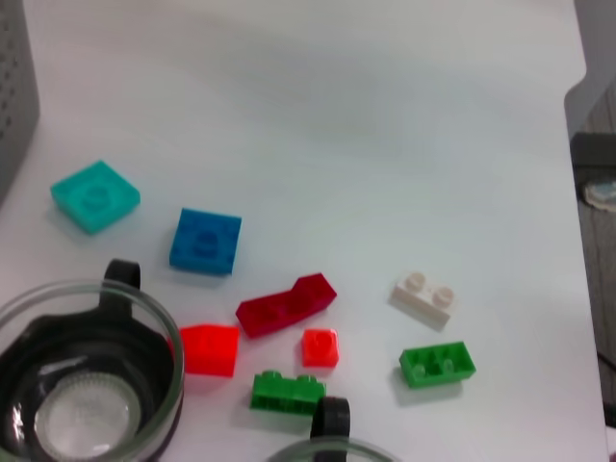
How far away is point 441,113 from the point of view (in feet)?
1.35

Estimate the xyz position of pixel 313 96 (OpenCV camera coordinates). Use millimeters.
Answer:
(8, -94, 401)

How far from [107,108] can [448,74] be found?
0.807ft

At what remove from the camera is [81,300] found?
0.778ft

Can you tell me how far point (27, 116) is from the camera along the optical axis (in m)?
0.31

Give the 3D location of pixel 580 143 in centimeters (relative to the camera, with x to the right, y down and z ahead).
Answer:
(72.0, -23.4, 152.8)

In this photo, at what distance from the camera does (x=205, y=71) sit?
1.310 feet

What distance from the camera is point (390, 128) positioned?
393 mm

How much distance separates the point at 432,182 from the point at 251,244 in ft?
0.42

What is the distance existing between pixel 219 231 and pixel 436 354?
0.406ft

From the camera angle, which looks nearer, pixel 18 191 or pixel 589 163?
pixel 18 191

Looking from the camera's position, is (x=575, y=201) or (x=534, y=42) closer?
(x=575, y=201)

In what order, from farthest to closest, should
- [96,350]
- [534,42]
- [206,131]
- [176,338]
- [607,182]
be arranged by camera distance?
[607,182]
[534,42]
[206,131]
[96,350]
[176,338]

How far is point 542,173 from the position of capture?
15.28 inches

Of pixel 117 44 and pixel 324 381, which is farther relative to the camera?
pixel 117 44

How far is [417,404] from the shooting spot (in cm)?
27.3

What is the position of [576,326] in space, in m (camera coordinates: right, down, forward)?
(0.146, 0.049, 0.315)

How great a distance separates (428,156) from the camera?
0.38 m

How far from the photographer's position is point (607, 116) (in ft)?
5.39

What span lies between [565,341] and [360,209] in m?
0.13

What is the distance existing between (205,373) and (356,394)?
0.229ft

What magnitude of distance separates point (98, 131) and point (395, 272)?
191mm

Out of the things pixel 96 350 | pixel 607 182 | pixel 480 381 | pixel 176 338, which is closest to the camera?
pixel 176 338
